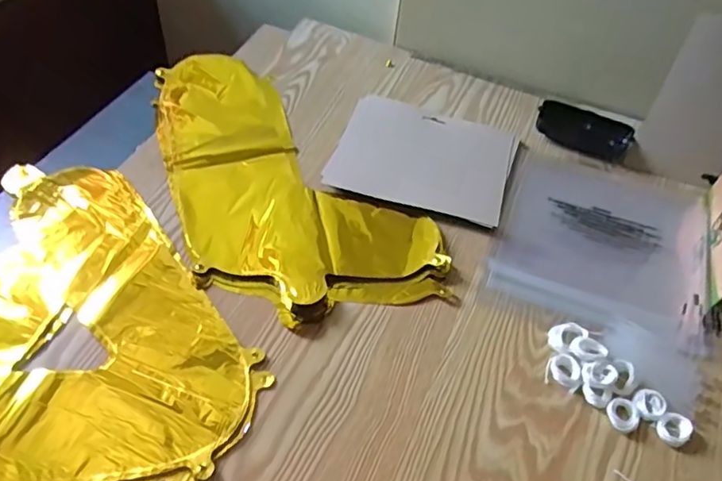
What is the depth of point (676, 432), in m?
0.44
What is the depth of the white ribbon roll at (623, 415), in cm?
45.4
